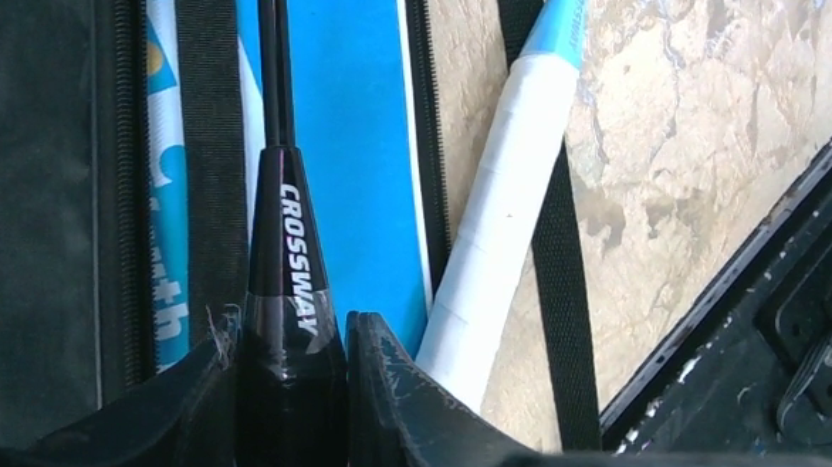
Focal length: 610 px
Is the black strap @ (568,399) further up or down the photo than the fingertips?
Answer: down
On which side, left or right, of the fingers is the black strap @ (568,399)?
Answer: right
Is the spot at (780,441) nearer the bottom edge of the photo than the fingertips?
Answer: yes
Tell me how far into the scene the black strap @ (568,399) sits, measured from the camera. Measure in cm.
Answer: approximately 25.6 cm
